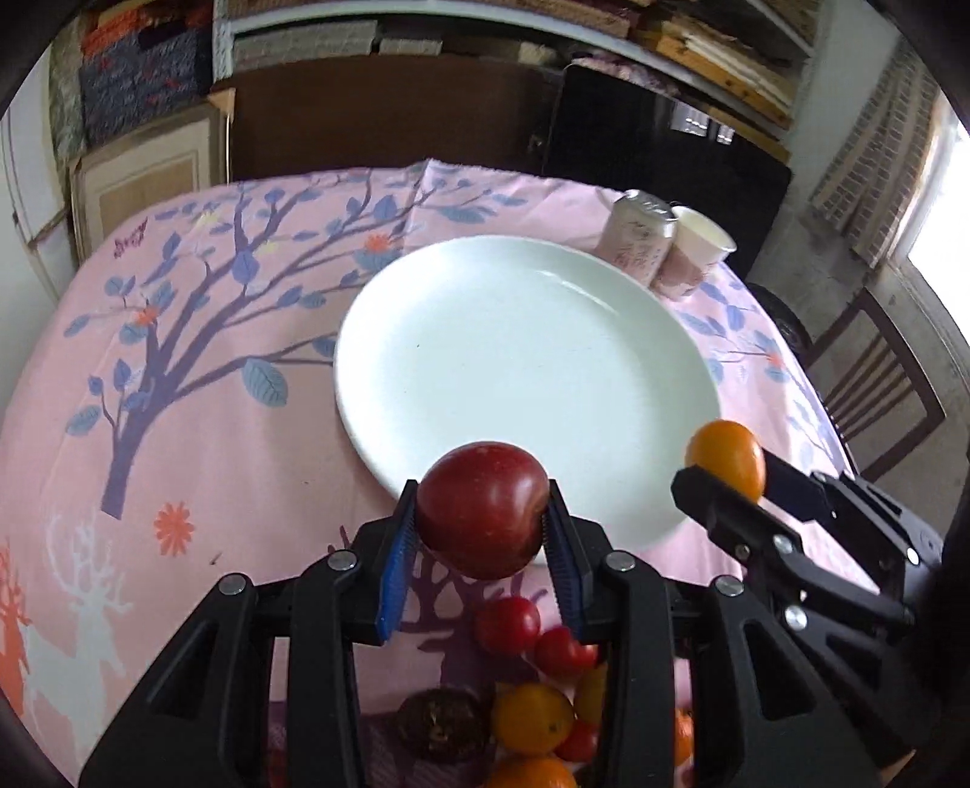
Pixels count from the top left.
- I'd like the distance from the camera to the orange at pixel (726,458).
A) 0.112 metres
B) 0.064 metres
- A
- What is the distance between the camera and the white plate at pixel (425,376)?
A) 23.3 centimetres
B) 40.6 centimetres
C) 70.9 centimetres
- A
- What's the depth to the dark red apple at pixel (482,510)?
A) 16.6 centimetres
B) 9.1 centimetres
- B
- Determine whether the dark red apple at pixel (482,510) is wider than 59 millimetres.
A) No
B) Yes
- A
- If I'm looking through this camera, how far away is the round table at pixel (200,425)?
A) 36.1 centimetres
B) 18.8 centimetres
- B
